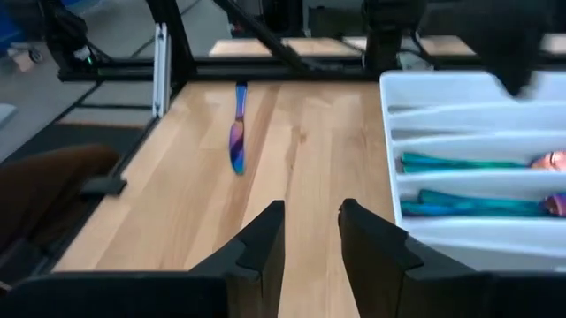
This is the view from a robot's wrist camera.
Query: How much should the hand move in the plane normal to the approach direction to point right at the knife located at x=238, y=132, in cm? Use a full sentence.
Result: It's 7.8 centimeters to the left and 5.6 centimeters down in the gripper's frame.
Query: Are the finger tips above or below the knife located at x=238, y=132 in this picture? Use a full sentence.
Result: In the picture, the finger tips are below the knife located at x=238, y=132.
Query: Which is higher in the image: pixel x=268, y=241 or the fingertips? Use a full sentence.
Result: In the image, the fingertips appear higher than pixel x=268, y=241.
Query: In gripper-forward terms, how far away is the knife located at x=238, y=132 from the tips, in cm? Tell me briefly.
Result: That'd be 31.5 centimeters.
